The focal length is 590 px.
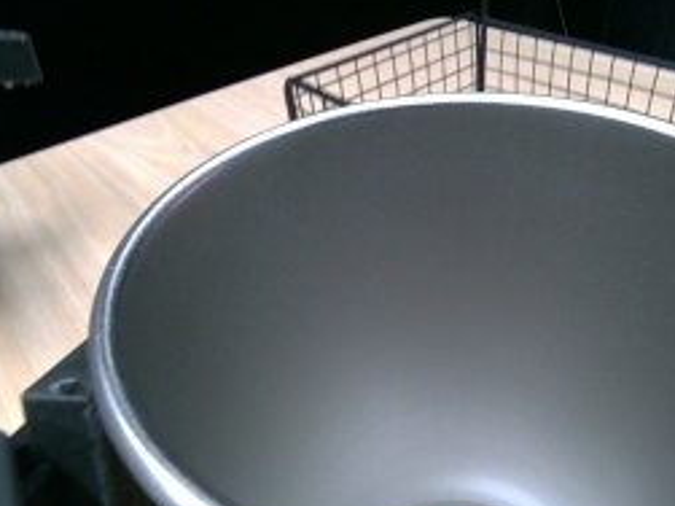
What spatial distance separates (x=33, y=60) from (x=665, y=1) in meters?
1.518

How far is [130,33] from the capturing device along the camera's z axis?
990mm

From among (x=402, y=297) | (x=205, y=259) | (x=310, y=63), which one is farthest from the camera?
(x=310, y=63)

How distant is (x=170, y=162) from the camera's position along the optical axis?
1.386 ft

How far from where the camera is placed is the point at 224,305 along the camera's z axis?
0.076m

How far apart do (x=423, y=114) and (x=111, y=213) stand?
12.99 inches

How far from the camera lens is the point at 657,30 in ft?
4.621

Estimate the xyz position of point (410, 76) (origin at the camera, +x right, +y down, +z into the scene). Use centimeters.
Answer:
(6.4, -15.2, 50.1)

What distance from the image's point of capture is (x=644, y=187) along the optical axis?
0.072 metres

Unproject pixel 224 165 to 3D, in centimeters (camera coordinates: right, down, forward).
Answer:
(-1.4, -1.1, 7.5)

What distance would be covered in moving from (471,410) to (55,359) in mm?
229

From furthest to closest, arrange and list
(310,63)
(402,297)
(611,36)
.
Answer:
(611,36), (310,63), (402,297)

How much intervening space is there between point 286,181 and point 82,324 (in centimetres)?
24.6

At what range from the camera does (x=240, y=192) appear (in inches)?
3.01

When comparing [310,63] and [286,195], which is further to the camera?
[310,63]

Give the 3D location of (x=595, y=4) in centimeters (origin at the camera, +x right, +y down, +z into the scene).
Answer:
(67.0, -64.6, 145.9)

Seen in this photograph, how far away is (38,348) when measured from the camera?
282 millimetres

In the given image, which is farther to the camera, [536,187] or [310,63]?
[310,63]

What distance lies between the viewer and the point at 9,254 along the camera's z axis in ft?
1.157

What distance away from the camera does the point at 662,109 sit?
40.0 centimetres

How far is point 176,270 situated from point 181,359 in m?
0.010

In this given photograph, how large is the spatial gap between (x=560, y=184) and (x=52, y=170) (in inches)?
16.90

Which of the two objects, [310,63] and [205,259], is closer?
[205,259]
